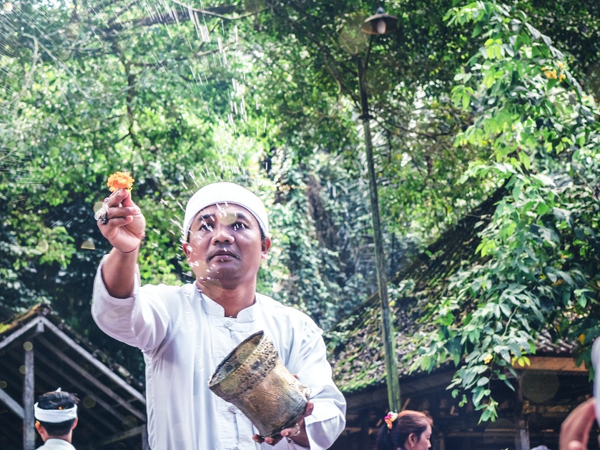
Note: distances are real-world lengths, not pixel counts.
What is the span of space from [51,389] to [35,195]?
16.7ft

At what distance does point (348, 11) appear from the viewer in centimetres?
1215

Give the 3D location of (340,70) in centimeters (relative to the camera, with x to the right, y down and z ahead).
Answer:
(62, -241, 1253)

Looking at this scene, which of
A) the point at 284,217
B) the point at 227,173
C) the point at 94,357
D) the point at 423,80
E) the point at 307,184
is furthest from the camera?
the point at 307,184

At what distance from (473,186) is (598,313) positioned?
5.64 meters

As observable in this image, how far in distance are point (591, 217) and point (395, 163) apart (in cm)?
654

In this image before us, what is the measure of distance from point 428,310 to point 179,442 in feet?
25.9

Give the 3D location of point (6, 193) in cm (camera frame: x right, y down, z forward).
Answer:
(-560, -61, 1481)

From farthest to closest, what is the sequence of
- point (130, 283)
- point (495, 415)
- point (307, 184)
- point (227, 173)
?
point (307, 184) > point (227, 173) > point (495, 415) > point (130, 283)

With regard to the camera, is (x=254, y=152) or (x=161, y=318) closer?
(x=161, y=318)

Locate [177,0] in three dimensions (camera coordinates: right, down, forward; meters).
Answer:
(-2.30, -4.21, 14.88)

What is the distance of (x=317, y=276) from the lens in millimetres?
19370

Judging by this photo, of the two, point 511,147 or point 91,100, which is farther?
point 91,100

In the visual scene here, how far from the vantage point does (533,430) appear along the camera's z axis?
10.1 meters

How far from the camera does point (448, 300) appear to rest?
754cm

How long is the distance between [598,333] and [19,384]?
7.45 meters

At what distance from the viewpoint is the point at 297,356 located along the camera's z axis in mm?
3052

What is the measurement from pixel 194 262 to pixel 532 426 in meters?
8.09

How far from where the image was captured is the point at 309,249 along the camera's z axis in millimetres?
19461

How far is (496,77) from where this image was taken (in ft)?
24.0

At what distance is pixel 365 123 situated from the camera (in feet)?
31.5

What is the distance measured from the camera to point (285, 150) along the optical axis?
16359mm

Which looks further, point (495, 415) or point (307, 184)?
point (307, 184)
